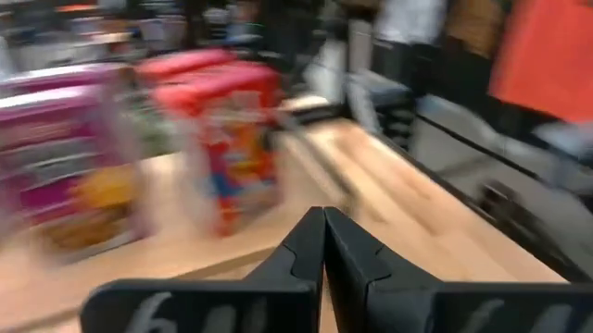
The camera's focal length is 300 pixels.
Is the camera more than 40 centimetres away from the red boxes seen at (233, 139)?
no
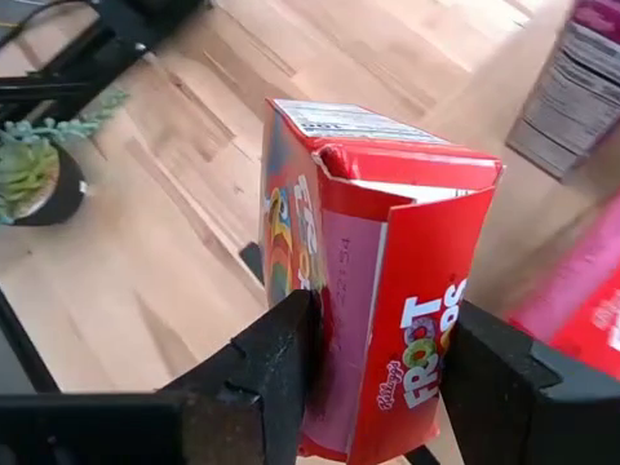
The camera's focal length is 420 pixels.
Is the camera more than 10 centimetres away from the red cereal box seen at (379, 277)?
no
